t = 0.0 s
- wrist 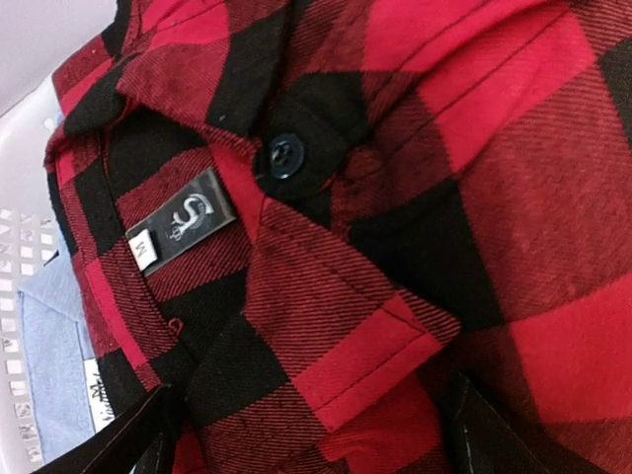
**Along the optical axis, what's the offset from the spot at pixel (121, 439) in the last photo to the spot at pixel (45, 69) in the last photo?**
Roughly 26.8 cm farther from the camera.

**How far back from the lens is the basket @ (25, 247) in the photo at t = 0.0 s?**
Around 25.2 cm.

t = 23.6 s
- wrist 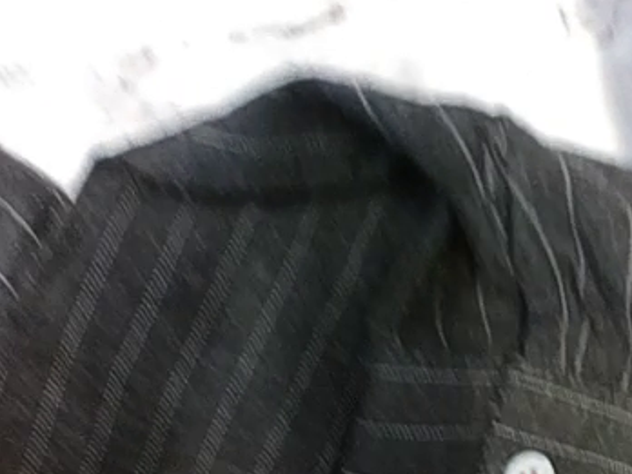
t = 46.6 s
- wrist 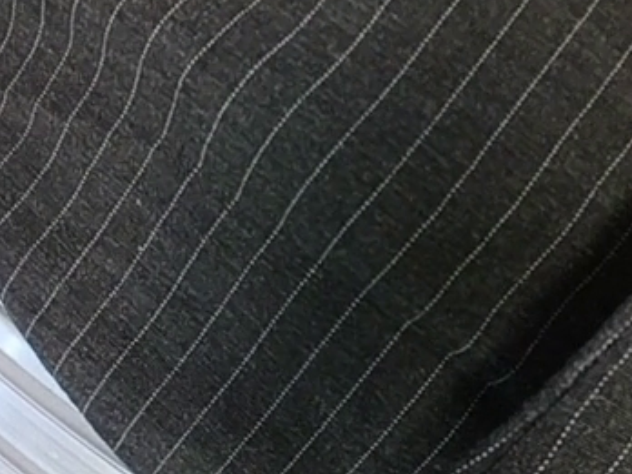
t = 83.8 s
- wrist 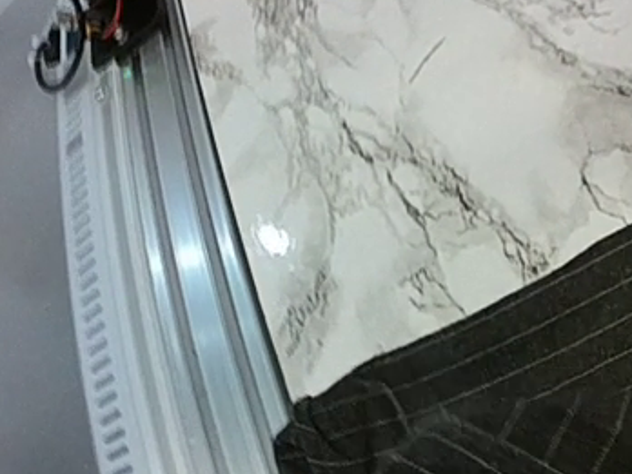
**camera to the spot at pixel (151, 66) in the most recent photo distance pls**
That's 40.6 cm.

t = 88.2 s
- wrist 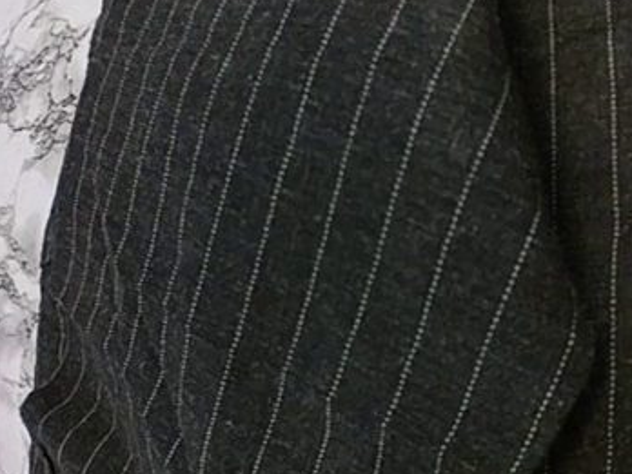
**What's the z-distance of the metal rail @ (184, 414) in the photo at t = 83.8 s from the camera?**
Its depth is about 29.5 cm.

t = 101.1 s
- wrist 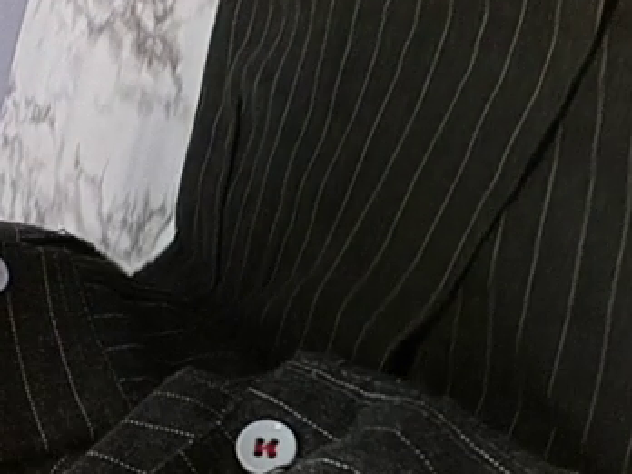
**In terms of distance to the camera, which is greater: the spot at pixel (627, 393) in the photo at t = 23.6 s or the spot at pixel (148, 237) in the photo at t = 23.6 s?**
The spot at pixel (148, 237) in the photo at t = 23.6 s.

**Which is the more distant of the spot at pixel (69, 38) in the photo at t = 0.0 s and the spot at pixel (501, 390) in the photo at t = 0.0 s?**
My answer is the spot at pixel (69, 38) in the photo at t = 0.0 s.

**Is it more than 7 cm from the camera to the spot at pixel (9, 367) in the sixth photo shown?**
Yes

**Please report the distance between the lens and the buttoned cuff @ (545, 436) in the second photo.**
Approximately 11.4 cm.

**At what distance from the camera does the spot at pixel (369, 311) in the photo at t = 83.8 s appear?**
The camera is 26.0 cm from the spot at pixel (369, 311) in the photo at t = 83.8 s.

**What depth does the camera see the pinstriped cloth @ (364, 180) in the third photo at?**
13.6 cm, roughly.

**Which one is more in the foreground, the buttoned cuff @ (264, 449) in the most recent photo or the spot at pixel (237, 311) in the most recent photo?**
That's the buttoned cuff @ (264, 449) in the most recent photo.

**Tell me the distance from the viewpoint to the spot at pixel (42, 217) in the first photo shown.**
Around 25.5 cm.

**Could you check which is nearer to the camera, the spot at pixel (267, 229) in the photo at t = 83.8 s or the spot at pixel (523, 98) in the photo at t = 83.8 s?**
Closer: the spot at pixel (523, 98) in the photo at t = 83.8 s

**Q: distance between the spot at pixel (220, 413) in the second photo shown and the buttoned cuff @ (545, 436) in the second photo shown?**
Best guess: 6.6 cm.

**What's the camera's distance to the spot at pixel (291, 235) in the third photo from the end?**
Maybe 29.5 cm.

